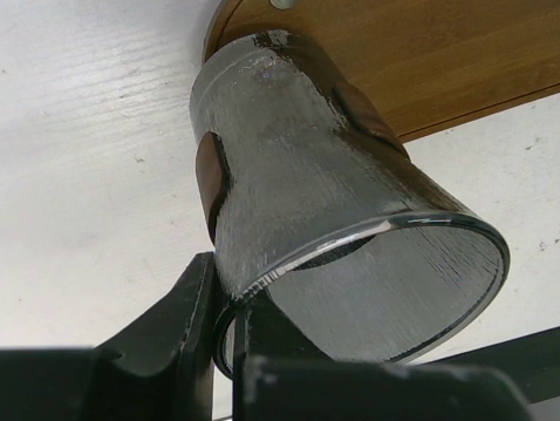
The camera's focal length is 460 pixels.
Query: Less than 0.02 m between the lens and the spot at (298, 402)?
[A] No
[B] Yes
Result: A
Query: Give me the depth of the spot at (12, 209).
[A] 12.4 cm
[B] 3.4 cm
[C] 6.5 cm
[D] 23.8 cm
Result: D
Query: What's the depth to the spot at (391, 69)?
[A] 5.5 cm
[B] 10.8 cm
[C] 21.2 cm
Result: C
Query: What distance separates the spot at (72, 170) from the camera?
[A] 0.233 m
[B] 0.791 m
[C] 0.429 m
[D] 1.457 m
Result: A
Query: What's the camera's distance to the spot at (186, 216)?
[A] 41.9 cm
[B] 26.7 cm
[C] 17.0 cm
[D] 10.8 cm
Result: B
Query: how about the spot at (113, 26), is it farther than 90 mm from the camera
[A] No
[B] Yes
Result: B
